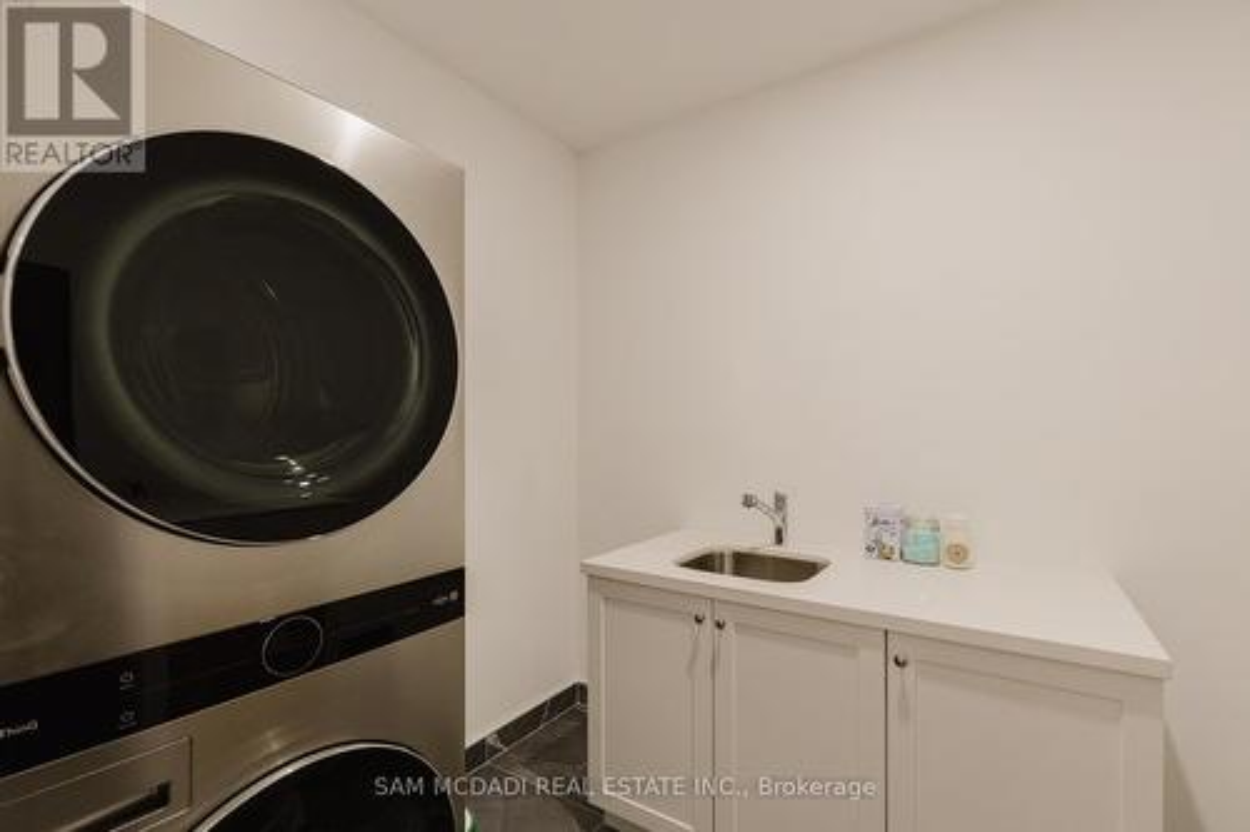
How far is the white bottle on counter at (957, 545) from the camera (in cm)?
164.0
